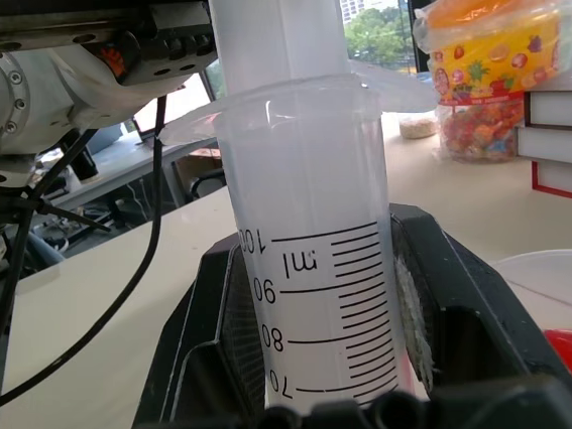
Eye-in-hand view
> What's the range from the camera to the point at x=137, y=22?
110 millimeters
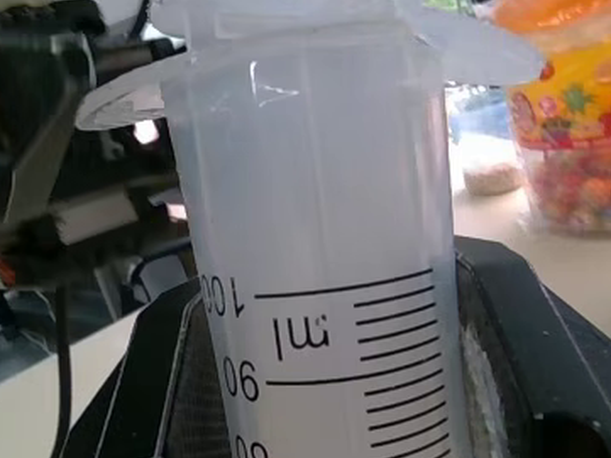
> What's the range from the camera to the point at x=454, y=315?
83 millimeters
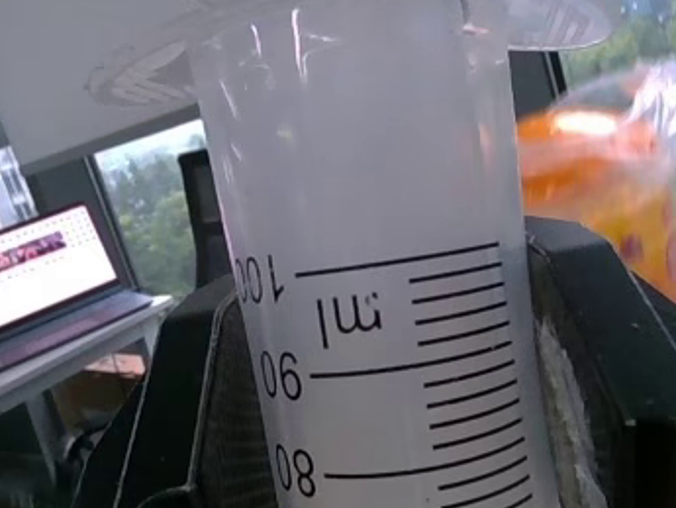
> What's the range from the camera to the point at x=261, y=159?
81 millimeters
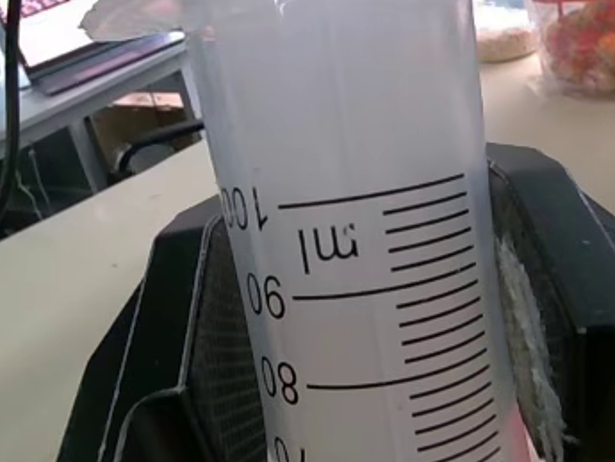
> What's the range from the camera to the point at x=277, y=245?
79 millimeters
